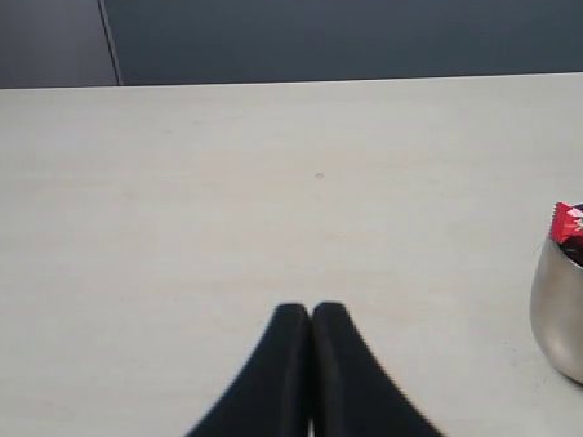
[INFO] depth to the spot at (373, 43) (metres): 0.870
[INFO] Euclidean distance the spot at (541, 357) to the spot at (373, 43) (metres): 0.605
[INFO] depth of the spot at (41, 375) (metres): 0.369
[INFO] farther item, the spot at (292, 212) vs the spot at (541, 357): spot at (292, 212)
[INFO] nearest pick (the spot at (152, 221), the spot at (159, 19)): spot at (152, 221)
